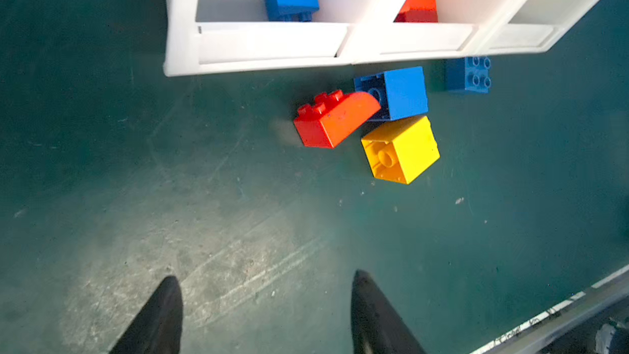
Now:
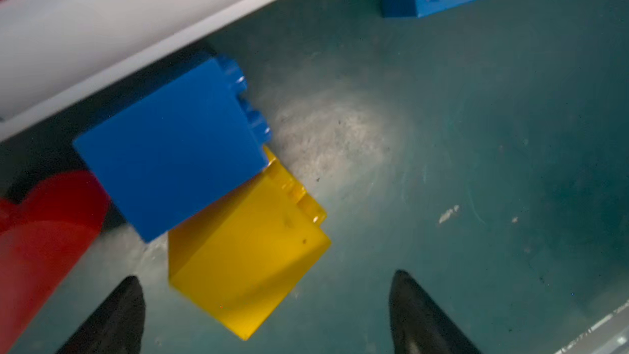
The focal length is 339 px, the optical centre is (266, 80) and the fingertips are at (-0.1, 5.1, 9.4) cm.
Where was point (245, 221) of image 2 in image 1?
[419, 129]
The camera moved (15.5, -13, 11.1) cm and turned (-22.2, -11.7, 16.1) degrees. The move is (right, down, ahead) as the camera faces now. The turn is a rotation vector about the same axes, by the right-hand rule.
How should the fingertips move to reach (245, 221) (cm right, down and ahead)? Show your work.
Same point in image 1: (419, 129)
Lens distortion: small
Corrected for the turn = (419, 129) rotated by (22.2, 11.7, -16.1) degrees = (512, -70)
Disparity in y = -70 - 221 = -291 px
Pixels from centre = -70 - 80 = -150 px
Depth = (focal length * move down - pixels from centre * move ahead) / disparity = (339 * (-13) - (-150) * 11.1) / (-291) = (-4407 - (-1665)) / (-291) = -2742 / (-291) = 9.4 cm
Right of the camera ~ -0.6 cm
Down from the camera ~ 3.7 cm
Offset = (right, down, depth) - fingertips = (-0.6, 3.7, 9.4) - (-0.1, 5.1, 9.4) = (-0.5, -1.4, 0.0) cm
If I closed now, would that point be between the fingertips? maybe
